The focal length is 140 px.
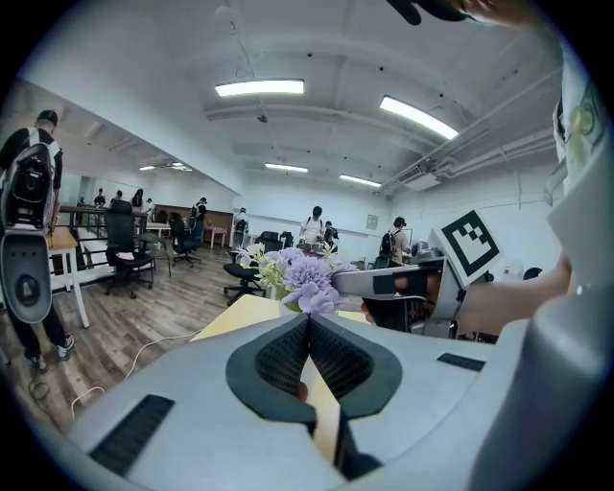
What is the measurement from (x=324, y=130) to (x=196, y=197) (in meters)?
6.12

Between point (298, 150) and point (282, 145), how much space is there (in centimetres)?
53.4

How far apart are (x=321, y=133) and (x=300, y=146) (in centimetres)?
87.9

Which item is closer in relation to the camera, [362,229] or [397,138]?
[397,138]

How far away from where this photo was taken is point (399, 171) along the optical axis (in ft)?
13.37

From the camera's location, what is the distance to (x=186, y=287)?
194.5cm

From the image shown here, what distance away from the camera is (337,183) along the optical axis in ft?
18.67

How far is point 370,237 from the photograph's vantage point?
5830mm

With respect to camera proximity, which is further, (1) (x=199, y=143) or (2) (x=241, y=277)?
(1) (x=199, y=143)

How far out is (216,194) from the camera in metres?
5.70

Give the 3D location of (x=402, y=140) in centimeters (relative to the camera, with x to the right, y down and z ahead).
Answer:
(230.0, -245.3, 267.1)

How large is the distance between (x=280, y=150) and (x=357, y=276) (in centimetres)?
519.7

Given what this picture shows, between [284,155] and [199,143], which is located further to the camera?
[284,155]

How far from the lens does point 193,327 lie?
119.4 centimetres

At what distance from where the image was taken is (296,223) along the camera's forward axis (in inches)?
233.07

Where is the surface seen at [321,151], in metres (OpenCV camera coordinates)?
(0.489, -2.844, 4.046)

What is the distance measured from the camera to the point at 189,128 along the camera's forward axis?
7.250 ft
